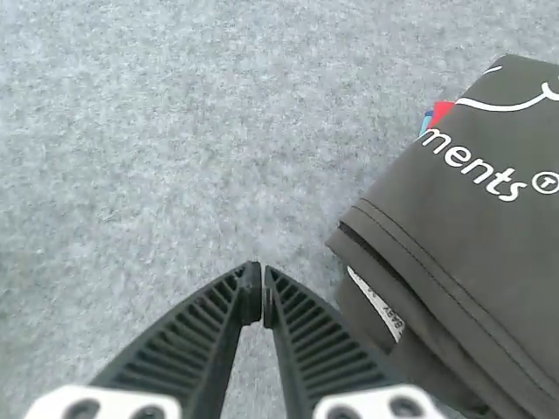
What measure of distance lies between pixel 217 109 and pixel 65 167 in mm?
113

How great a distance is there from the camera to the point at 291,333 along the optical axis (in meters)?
0.100

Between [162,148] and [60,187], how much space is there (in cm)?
7.2

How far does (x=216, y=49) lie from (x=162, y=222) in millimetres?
150

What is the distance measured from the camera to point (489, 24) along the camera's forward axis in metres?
0.330

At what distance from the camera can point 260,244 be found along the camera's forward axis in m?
0.255

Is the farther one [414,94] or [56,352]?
[414,94]

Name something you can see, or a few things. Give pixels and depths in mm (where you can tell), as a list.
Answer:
- white label (380, 305)
- black shirt (471, 236): 184 mm

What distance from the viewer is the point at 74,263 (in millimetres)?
250

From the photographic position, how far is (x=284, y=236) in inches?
10.13

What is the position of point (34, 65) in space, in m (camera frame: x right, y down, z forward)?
(-0.199, -0.114, 0.309)

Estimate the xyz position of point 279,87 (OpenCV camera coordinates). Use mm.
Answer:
(-6, -94, 303)

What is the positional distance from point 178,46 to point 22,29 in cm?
13.4

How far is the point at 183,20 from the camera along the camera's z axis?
0.328 metres

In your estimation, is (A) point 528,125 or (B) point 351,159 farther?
(B) point 351,159

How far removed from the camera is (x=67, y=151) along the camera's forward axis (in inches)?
11.04

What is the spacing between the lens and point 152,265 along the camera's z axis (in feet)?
0.819

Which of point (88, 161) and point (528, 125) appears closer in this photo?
point (528, 125)
